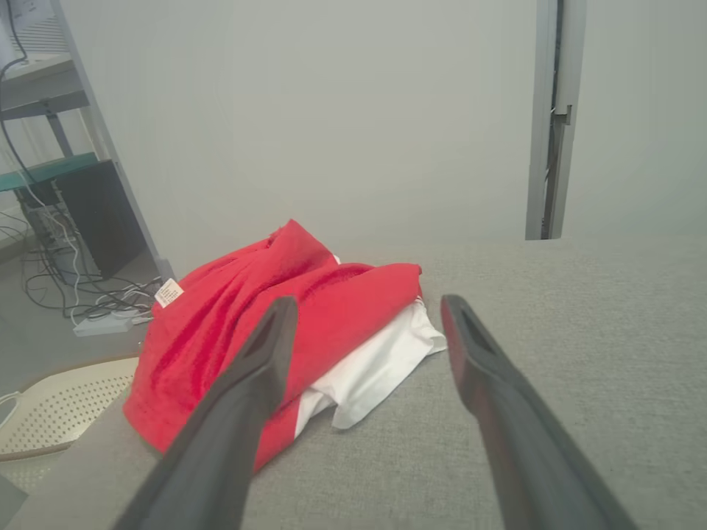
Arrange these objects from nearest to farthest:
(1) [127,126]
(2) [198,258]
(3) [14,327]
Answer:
1. (1) [127,126]
2. (2) [198,258]
3. (3) [14,327]

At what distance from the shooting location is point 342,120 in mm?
737

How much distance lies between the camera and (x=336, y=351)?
25.7cm

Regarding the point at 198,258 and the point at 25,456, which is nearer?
the point at 25,456

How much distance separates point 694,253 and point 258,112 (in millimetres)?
762

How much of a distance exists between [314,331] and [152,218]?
891 millimetres

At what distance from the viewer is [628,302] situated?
0.293 metres

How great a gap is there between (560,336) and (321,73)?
647 mm

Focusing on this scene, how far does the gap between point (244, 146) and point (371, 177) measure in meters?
0.289

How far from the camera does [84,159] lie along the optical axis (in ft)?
5.068

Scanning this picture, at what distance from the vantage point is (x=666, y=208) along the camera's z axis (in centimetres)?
65.3

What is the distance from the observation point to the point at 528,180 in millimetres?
697

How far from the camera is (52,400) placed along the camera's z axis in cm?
74.2

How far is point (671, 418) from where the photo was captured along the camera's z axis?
19.5 cm

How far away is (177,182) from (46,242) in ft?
3.212

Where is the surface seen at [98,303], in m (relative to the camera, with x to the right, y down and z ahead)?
(-0.938, 0.143, 1.358)

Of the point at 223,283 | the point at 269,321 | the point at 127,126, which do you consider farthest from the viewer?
the point at 127,126

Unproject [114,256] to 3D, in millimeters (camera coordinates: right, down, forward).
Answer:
(-1067, -37, 1662)

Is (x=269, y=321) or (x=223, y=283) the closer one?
(x=269, y=321)

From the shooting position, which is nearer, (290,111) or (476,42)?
(476,42)

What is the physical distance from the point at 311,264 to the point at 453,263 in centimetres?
17.8

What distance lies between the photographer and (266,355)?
0.265 feet

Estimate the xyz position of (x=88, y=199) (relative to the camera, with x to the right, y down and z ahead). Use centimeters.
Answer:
(-108.5, -26.7, 152.9)
